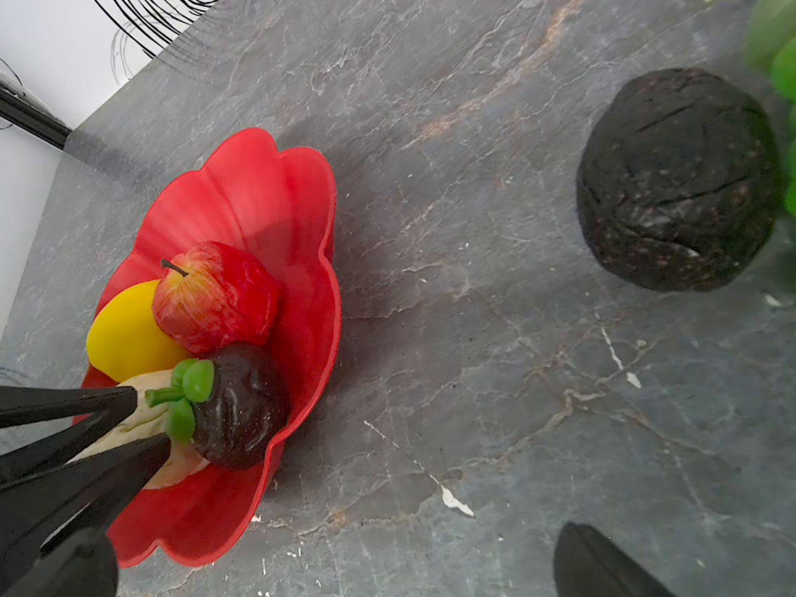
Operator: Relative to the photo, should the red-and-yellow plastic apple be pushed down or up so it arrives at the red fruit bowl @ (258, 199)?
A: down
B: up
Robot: B
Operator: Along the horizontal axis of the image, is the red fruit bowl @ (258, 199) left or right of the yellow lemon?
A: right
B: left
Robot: A
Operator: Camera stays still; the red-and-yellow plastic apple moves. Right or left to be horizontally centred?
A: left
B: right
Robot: B
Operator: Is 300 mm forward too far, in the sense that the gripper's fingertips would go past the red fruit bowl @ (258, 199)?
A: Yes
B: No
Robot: A
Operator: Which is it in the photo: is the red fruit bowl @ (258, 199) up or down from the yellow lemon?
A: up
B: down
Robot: A
